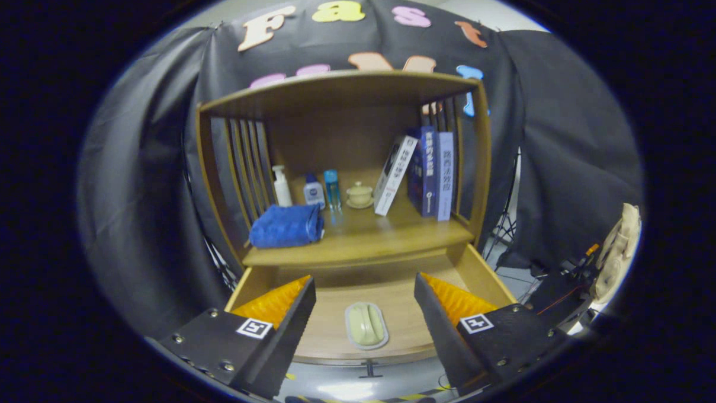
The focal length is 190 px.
[request] Compute the depth of the rolled blue towel in camera coordinates.
[reply] 41.3 centimetres.
[request] What is the depth value of the lidded cup?
[reply] 58.3 centimetres.
[request] Can you tell if the surface at (x=411, y=117) is closer to the camera than the surface at (x=424, y=83)?
[reply] No.
[request] So how far away from us is the surface at (x=491, y=273) in this picture?
[reply] 28.9 centimetres.
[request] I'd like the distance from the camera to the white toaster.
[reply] Not in this picture.
